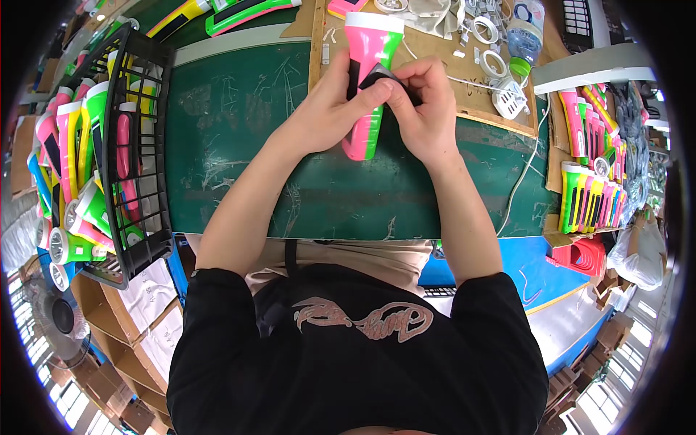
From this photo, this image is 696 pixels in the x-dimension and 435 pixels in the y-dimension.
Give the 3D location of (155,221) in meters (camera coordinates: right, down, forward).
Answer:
(-0.310, 0.007, 0.270)

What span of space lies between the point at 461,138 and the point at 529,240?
1.439 metres

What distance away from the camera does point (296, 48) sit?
252mm

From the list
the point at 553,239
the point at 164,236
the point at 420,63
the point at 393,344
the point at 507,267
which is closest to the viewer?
the point at 420,63

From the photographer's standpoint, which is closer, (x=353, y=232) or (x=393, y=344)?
(x=393, y=344)

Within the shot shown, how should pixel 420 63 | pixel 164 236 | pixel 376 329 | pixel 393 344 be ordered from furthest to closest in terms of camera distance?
pixel 164 236
pixel 376 329
pixel 393 344
pixel 420 63

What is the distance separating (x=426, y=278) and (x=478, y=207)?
1.082ft

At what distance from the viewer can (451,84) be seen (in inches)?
10.63

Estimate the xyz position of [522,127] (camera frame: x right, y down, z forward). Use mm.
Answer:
(310, -156, 269)

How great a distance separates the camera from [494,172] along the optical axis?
31.3 cm

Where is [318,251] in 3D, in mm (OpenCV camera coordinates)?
(-53, 72, 456)

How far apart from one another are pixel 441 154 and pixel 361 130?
90 mm

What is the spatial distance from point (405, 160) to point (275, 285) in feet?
1.091

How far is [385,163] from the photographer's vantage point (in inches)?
11.90

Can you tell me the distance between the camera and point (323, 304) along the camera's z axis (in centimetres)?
26.3

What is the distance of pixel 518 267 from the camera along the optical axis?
1.207 m

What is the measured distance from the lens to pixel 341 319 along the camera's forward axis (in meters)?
0.230

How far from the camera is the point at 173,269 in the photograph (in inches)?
20.37

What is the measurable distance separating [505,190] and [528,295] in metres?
1.727

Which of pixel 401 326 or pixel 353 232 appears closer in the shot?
pixel 401 326

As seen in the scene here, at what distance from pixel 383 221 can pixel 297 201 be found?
12.7 cm

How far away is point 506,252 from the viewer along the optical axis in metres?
1.186

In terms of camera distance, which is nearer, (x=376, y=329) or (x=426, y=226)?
(x=376, y=329)
